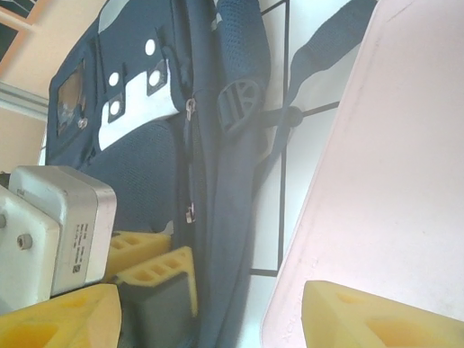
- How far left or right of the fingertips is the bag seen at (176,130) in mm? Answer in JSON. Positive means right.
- {"right_mm": -22}
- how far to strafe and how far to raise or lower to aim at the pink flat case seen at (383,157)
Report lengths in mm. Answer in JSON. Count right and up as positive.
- {"right_mm": 76, "up_mm": 9}
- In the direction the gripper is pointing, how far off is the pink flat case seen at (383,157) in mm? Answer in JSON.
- {"result_mm": 71}
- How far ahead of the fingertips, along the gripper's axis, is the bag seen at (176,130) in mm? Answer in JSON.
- {"result_mm": 180}
